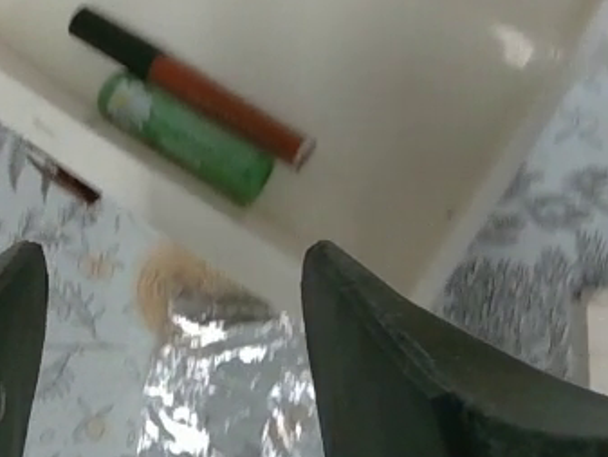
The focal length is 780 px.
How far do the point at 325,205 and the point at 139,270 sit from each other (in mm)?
131

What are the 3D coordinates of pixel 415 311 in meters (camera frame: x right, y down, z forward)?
(0.014, 0.011, 0.109)

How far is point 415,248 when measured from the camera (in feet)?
0.893

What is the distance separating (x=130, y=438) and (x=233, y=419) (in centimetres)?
5.1

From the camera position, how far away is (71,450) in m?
0.372

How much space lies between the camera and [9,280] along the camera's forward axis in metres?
0.114

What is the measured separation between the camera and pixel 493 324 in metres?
0.353

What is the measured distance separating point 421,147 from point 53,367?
21.3cm

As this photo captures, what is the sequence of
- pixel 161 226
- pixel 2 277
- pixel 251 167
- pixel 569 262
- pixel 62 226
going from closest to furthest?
pixel 2 277 < pixel 161 226 < pixel 251 167 < pixel 569 262 < pixel 62 226

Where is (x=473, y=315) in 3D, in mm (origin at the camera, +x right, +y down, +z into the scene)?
(71, 36, 354)

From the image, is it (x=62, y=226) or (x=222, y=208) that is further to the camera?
(x=62, y=226)

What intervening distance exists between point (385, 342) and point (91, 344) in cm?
30.2

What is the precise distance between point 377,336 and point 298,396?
0.270 metres

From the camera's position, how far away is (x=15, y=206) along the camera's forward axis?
1.253 ft

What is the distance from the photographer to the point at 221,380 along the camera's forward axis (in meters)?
0.365

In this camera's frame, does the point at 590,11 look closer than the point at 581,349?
Yes

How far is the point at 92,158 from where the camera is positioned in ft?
0.735

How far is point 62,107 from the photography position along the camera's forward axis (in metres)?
0.237

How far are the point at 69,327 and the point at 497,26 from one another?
238 millimetres

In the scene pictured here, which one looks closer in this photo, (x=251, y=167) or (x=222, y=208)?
(x=222, y=208)

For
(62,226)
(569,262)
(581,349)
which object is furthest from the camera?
(62,226)

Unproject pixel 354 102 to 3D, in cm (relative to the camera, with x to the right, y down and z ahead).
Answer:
(1.7, -4.5, 27.9)

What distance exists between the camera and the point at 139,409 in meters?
0.369
